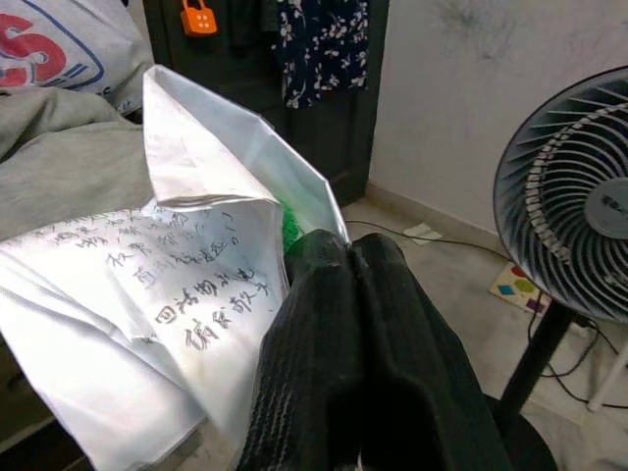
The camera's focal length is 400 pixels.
(1) camera to pixel 571,61 distance pls
Measure in m.
Solution: The camera is 1.018 m from pixel 571,61.
(2) closest to cam between pixel 486,39 and pixel 187,221?
Solution: Looks like pixel 187,221.
(3) From this vantage point, how far off is pixel 176,107 in m?
Solution: 0.102 m or so.
(4) Where along the depth axis is pixel 539,171, counting from the camera in m?
Solution: That's 0.450 m.
(5) Guess how far pixel 189,171 is from the lens. Measure in m.
Solution: 0.096 m.
(6) Need depth of pixel 195,130 from the camera. Measure in m.
Solution: Roughly 0.103 m.
(7) Estimate, in the real 3D scene, the distance from pixel 176,107 to pixel 539,171. Measure in m.
Solution: Roughly 0.456 m in a straight line.
